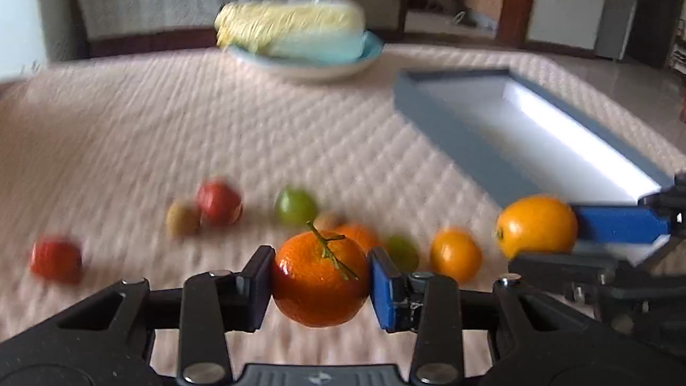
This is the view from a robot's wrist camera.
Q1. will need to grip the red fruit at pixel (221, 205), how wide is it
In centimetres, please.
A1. 3.0 centimetres

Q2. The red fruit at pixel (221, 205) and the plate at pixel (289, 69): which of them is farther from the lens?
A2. the plate

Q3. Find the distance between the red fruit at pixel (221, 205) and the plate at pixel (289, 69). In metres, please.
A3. 0.247 metres

